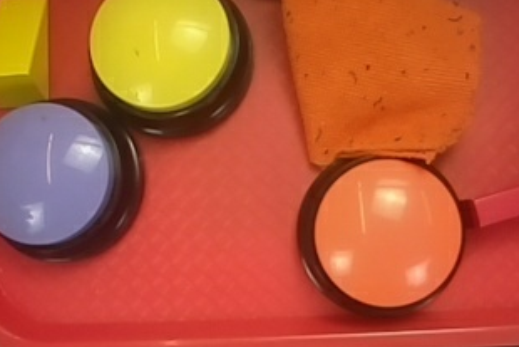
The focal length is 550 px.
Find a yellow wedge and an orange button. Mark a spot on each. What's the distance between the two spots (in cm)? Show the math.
Yellow wedge: pixel (14, 51), depth ≈ 28.2 cm
Orange button: pixel (382, 232), depth ≈ 26.4 cm
Gap across the image ≈ 21.2 cm
Depth gap = 28.2 - 26.4 = 1.8 cm
Total distance = sqrt(gap across the image^2 + depth gap^2) = sqrt(21.2^2 + 1.8^2) = 21.3 cm
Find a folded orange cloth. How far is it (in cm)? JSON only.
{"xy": [375, 54], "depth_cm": 26.9}
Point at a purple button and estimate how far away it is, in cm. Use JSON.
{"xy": [46, 171], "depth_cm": 26.3}
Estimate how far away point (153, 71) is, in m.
0.26
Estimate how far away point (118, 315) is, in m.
0.29
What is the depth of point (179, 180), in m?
0.29
